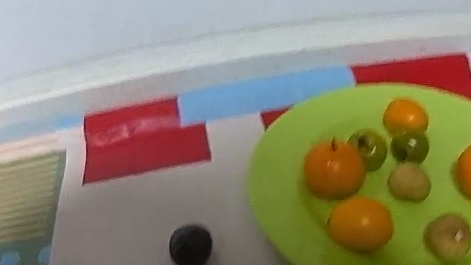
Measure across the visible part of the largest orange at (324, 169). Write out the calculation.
True span ≈ 4.0 cm
Endpoints: (302, 169), (365, 169)
Span in the image = 365 - 302 = 63 px
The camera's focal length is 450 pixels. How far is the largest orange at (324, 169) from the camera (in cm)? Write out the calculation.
Depth = focal length * true span / span in the image = 450 * 4.0 / 63 = 28.6 cm
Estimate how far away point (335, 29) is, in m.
0.393
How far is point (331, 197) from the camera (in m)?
0.289
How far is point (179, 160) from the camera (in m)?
0.349
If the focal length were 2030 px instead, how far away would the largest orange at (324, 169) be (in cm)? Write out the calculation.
Depth = focal length * true span / span in the image = 2030 * 4.0 / 63 = 128.9 cm
